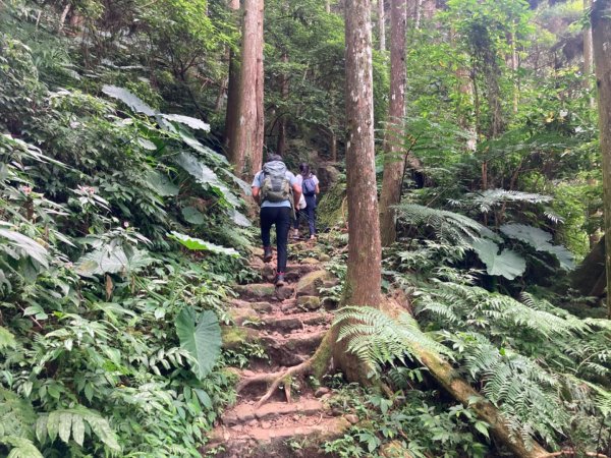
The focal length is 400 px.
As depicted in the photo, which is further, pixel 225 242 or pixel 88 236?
pixel 225 242

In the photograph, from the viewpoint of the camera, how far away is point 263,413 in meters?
3.77

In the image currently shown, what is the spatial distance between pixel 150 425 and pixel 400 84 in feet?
21.4

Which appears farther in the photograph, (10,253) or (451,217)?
(451,217)

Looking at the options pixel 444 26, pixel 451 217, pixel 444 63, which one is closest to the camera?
pixel 451 217

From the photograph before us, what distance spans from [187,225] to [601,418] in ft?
17.3

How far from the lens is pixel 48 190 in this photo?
414 centimetres

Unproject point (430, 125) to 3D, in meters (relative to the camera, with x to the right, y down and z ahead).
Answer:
(1.78, -1.47, 5.75)

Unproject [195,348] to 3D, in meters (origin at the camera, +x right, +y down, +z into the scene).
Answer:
(-0.99, 1.08, 3.63)

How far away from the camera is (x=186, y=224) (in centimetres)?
608

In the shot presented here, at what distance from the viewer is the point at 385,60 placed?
13227mm

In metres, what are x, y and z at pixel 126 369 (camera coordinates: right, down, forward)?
(-1.22, 0.96, 2.76)

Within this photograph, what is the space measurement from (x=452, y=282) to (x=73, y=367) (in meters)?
4.34

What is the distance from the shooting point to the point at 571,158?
22.4 ft

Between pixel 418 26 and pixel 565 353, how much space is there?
1477 centimetres

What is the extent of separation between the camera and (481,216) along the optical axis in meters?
7.05

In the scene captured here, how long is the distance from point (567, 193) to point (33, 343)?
7.84 meters

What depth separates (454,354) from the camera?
12.1ft

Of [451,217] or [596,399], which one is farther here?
[451,217]

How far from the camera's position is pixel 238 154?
8805 millimetres

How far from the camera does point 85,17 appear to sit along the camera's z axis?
656cm

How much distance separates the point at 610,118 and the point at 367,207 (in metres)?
3.53

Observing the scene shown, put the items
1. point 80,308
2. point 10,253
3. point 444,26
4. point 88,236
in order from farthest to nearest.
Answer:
1. point 444,26
2. point 88,236
3. point 80,308
4. point 10,253
